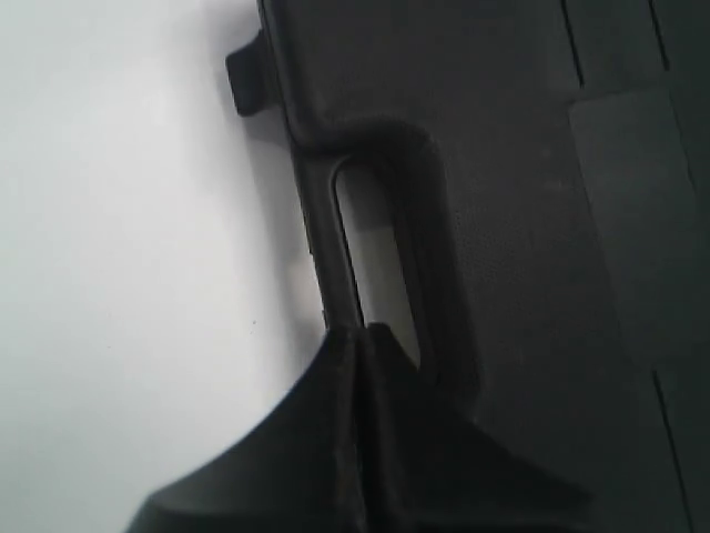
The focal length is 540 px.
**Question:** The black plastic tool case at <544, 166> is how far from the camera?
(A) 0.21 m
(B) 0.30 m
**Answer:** (A)

